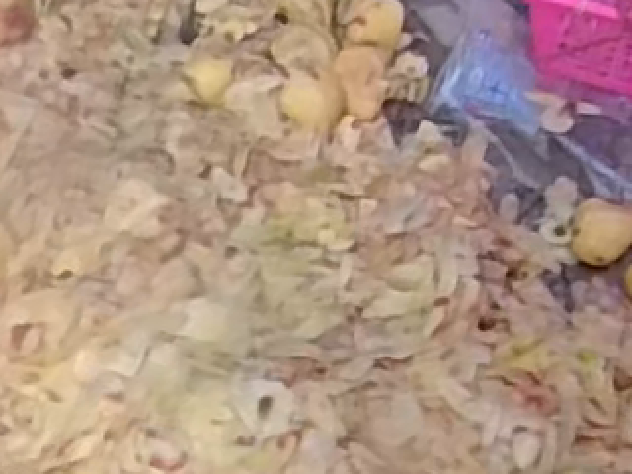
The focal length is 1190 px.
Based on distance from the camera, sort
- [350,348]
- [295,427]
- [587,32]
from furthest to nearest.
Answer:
[587,32]
[350,348]
[295,427]

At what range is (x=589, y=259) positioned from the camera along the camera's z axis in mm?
940

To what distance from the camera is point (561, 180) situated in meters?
1.000

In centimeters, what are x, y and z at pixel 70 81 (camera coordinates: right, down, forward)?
(-21.8, -13.9, 110.6)

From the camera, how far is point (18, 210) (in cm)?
95.8

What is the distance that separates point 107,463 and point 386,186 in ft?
1.124

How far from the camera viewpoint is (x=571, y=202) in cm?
98.7

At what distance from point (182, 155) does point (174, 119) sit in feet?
0.238

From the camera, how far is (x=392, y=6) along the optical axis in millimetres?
1108

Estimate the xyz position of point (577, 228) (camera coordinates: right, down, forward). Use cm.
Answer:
(21.3, -0.7, 95.1)

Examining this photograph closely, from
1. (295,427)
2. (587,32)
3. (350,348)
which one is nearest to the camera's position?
(295,427)

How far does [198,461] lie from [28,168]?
0.359m

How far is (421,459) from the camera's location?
77.3cm

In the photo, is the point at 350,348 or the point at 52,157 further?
the point at 52,157

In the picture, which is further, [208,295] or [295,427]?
[208,295]

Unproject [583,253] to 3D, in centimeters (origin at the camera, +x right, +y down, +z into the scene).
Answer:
(21.6, 1.4, 94.3)

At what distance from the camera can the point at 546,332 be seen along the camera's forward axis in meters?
0.890

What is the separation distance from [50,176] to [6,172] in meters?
0.053

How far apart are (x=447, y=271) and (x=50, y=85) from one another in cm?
42.6

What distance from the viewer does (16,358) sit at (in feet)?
2.701

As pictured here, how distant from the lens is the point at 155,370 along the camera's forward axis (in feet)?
2.636

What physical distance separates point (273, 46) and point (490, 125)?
0.208 metres
